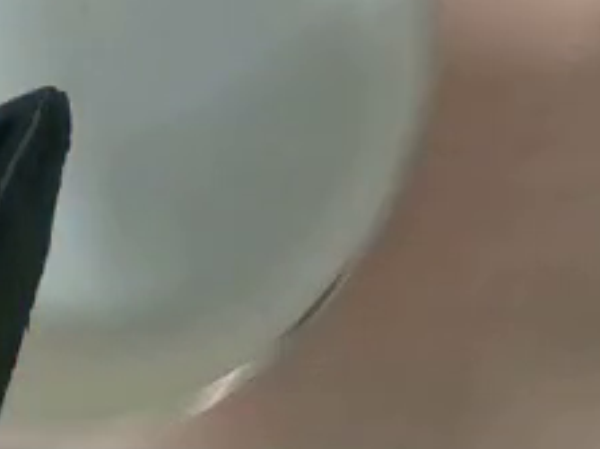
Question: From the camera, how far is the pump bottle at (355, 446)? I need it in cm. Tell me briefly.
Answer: I don't see any pump bottle in this image.

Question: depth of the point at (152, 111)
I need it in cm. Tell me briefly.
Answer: Approximately 19.8 cm.

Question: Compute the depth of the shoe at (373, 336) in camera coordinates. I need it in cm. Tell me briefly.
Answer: I can't tell, because I don't see any shoe.

